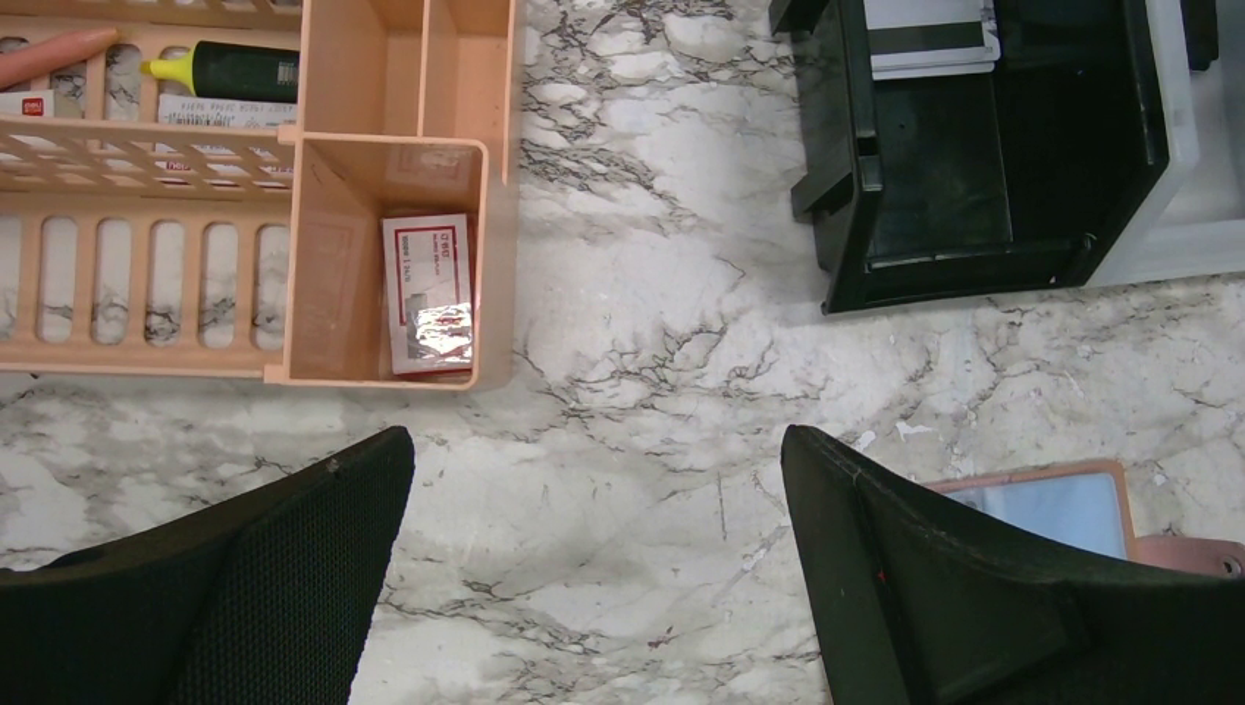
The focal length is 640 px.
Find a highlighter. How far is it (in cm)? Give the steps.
Location: (231, 72)
Opposite edges: (218, 97), (221, 44)
Span in pixels = √((221 − 218)² + (97 − 44)²) = 53 px
Actual span ≈ 2.3 cm
Distance from the camera = focal length × actual span / span in pixels = 640 × 2.3 / 53 = 27.8 cm
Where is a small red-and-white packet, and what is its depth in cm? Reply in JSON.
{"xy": [426, 241], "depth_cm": 28.1}
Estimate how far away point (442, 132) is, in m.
0.266
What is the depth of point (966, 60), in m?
0.305
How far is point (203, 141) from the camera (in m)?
0.216
